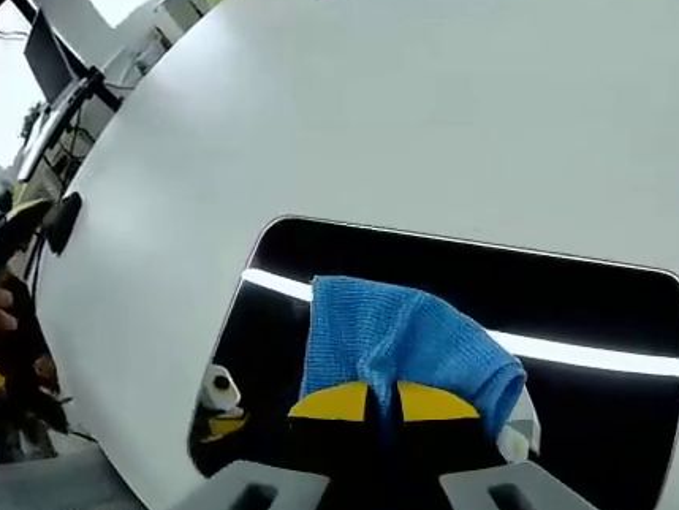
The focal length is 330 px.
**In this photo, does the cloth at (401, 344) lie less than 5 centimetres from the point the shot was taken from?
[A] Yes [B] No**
[B] No

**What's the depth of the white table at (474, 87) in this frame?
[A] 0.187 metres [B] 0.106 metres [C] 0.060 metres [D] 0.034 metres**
[A] 0.187 metres

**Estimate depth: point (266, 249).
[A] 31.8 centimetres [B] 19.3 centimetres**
[B] 19.3 centimetres

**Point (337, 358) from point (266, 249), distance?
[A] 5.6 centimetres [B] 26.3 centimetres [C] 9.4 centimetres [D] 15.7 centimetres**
[C] 9.4 centimetres

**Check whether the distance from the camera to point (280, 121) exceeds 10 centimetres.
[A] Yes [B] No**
[A] Yes

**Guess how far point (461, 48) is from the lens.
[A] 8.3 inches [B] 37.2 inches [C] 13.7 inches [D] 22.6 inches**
[A] 8.3 inches

